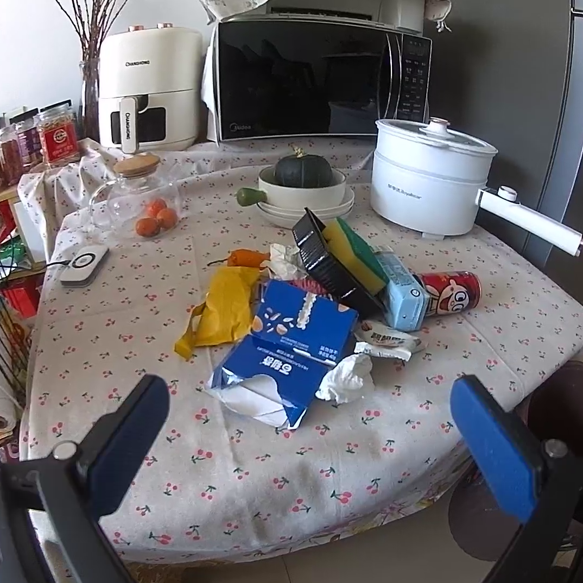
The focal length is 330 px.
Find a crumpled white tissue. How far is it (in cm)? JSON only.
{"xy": [346, 378], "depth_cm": 27.7}
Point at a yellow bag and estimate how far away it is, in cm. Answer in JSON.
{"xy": [220, 310], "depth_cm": 35.6}
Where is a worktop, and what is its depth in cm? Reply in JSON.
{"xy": [301, 465], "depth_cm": 23.7}
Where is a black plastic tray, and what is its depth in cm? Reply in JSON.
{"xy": [328, 264], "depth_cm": 32.7}
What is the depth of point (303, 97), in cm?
57.8
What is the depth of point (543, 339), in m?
0.35
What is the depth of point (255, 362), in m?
0.30
